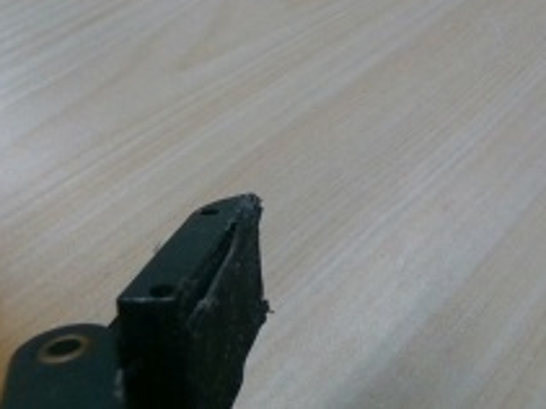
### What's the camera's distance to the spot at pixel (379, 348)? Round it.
The depth is 15 centimetres.

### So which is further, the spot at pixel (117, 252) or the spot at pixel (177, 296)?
The spot at pixel (117, 252), I'd say.

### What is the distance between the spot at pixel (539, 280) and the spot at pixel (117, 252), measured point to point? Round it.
Around 12 centimetres, point to point.

